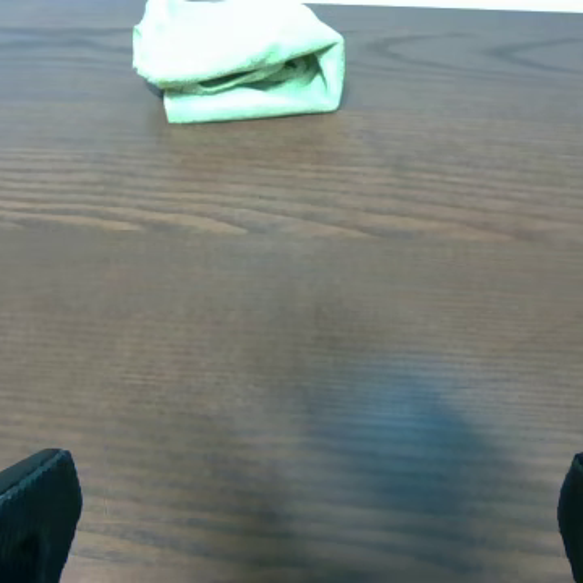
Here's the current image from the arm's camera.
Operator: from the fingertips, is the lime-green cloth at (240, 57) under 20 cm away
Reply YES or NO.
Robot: NO.
